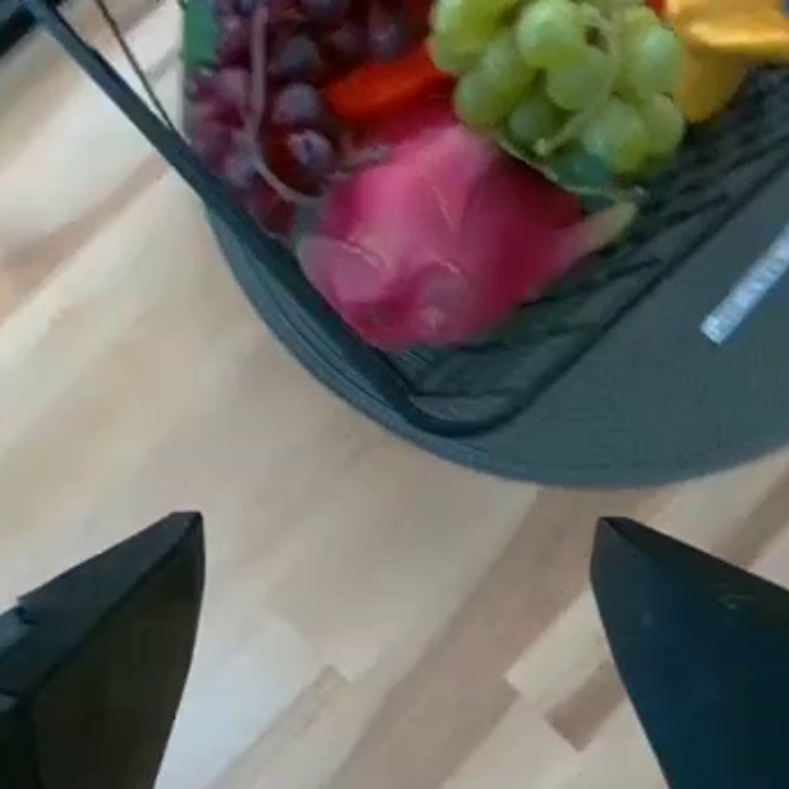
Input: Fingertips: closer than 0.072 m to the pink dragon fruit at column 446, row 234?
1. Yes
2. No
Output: 2
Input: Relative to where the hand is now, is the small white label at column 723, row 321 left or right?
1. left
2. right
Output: 2
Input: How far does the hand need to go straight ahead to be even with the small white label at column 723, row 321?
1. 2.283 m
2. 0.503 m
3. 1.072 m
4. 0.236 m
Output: 4
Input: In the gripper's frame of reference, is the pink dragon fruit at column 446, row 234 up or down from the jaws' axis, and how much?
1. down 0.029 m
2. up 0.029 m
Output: 2
